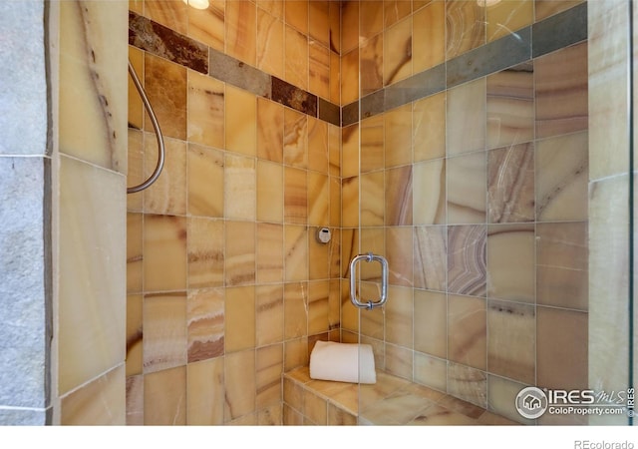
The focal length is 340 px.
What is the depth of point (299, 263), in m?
1.601
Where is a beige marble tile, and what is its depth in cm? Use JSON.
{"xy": [91, 271], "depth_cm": 53.0}
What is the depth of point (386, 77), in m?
1.584
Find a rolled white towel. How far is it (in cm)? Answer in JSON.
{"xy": [343, 362], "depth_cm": 149.8}
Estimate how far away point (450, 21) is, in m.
1.390
